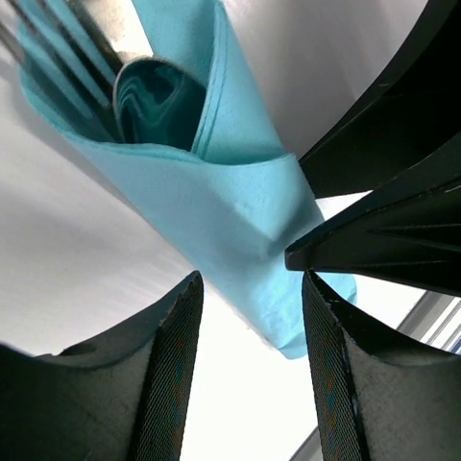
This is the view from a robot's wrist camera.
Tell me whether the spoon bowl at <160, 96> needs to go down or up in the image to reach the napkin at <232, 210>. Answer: down
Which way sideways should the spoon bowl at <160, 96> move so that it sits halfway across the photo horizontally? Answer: right
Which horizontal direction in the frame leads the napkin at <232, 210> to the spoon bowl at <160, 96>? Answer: left
